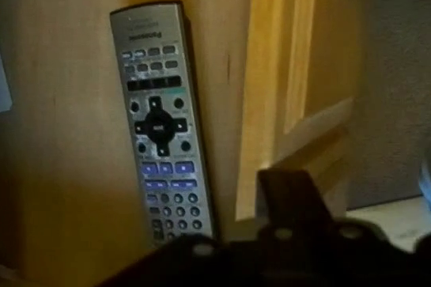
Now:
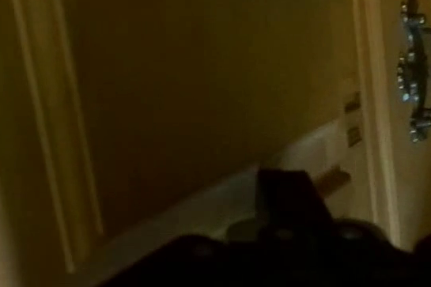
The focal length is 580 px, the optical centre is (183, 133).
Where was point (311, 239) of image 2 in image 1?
on the gripper
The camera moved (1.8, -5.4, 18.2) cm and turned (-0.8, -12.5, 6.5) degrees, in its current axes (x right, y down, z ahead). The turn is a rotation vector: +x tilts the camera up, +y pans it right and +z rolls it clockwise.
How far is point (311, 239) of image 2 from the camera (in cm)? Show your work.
Same point in image 1: it moves with the camera, so can't triangulate
Estimated depth: about 12.7 cm
